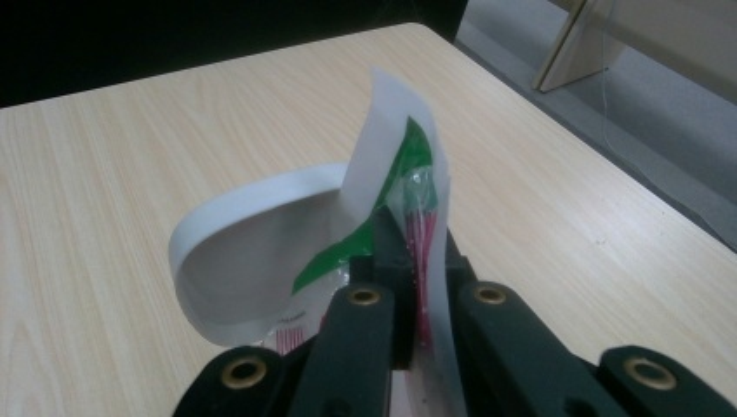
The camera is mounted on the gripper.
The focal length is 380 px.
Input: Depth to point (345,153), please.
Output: 37.5 centimetres
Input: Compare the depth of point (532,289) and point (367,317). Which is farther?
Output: point (532,289)
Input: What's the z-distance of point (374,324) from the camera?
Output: 6.3 centimetres
